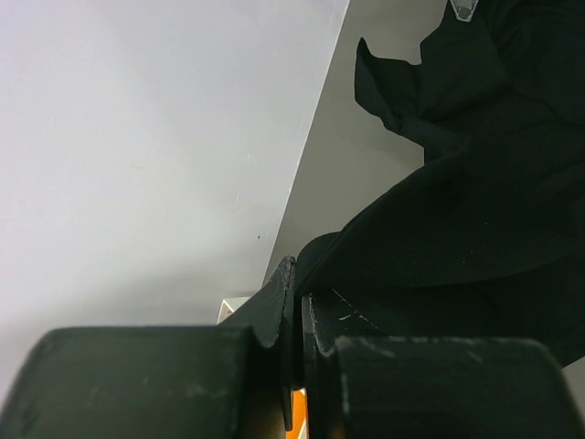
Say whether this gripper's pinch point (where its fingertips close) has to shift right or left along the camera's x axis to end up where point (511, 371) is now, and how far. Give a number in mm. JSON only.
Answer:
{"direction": "right", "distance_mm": 18}

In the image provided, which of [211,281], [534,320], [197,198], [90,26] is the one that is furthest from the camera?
[211,281]

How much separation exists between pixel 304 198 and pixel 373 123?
16.7cm

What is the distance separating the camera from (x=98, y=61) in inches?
15.76

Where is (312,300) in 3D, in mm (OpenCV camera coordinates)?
(4, 22, 97)

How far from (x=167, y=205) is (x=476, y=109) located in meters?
0.404

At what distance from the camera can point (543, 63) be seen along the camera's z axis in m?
0.319

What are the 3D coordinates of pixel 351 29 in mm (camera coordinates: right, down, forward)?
(83, -291, 541)

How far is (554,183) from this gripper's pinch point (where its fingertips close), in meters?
0.258

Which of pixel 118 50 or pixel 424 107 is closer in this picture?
pixel 424 107

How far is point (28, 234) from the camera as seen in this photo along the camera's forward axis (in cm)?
42.1

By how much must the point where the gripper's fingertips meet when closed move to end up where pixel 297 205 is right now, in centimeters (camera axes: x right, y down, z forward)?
(0.0, -4.4, 45.7)

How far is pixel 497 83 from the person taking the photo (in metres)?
0.322

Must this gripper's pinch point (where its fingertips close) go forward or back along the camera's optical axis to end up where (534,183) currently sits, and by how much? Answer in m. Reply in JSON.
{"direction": "forward", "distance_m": 0.148}

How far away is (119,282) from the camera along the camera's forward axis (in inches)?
19.94

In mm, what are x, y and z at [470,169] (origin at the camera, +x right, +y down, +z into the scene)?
(153, -44, 313)

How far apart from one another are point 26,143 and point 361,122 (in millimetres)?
412

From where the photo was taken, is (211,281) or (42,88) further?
(211,281)

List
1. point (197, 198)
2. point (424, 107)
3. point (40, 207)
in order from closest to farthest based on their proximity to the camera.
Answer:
1. point (424, 107)
2. point (40, 207)
3. point (197, 198)

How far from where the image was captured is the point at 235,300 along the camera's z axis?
24.11 inches

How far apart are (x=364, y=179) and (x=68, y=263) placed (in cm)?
40.9

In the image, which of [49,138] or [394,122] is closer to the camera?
[394,122]

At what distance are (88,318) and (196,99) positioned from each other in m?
0.342

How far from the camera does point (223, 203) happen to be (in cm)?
56.0

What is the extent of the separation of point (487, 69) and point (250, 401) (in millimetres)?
369

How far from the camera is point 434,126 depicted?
338 mm

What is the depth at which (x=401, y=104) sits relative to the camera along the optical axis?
366 mm
